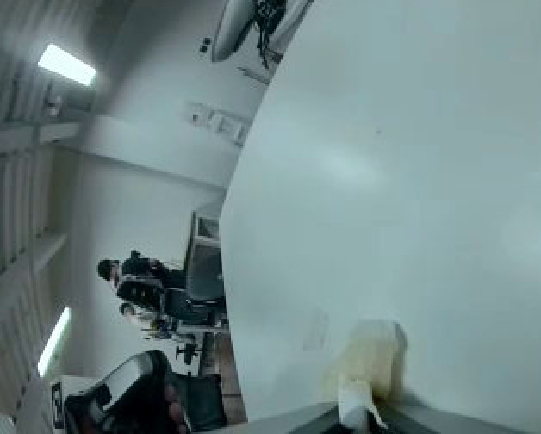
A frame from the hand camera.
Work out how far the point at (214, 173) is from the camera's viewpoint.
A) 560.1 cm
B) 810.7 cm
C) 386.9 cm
C
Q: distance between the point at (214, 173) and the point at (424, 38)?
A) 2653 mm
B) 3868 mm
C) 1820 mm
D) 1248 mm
B
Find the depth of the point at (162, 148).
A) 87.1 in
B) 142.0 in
B
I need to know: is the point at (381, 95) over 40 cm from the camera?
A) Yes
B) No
B
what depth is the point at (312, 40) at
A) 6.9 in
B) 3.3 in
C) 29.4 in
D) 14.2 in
D
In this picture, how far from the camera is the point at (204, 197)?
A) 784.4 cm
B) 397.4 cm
B
